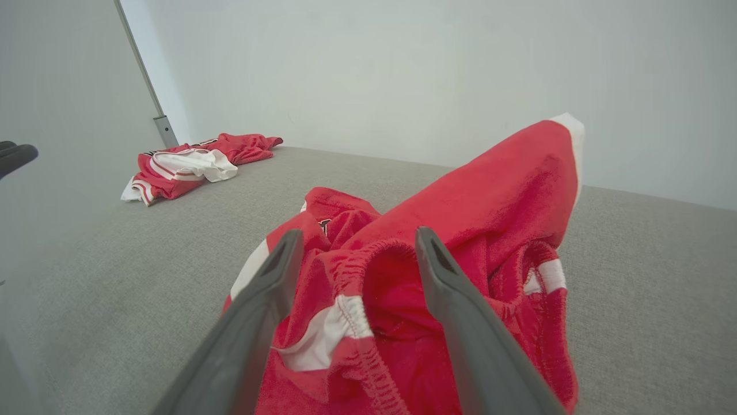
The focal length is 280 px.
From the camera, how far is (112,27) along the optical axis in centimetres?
80.5

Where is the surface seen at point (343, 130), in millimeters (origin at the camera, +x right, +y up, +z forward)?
(-64, 249, 708)

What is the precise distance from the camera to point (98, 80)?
81.6cm

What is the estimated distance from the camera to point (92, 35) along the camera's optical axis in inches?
30.47

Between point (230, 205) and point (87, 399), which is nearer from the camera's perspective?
point (87, 399)

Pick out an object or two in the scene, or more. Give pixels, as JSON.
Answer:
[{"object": "elastic waistband", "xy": [368, 253]}]

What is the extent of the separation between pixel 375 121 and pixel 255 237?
455 millimetres

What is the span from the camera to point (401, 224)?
0.197 metres

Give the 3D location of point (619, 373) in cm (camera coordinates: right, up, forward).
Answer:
(14.4, -8.3, 15.4)

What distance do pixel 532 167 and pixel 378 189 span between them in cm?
20.2

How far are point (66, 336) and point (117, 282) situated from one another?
0.062 metres

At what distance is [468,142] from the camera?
0.562m

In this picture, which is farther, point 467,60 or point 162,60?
point 162,60

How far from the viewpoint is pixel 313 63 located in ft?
2.174

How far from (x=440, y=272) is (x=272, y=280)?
0.170ft

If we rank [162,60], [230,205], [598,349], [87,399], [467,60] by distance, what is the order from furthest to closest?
[162,60], [467,60], [230,205], [87,399], [598,349]

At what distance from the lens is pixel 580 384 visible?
153mm

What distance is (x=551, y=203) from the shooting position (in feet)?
0.588
